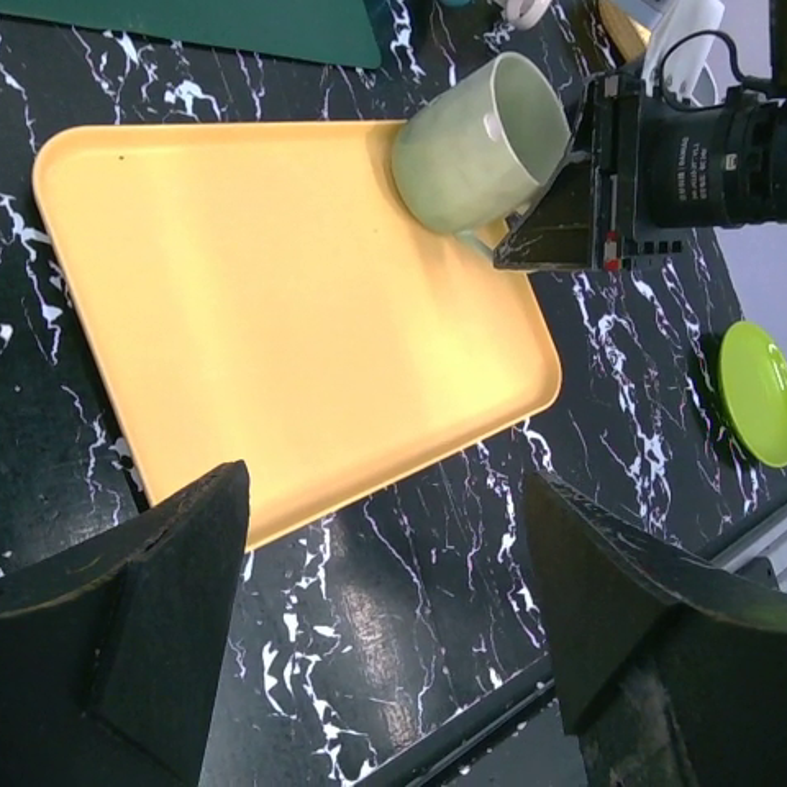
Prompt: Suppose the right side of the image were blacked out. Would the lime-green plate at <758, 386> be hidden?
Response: yes

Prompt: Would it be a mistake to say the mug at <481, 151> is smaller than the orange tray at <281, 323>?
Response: no

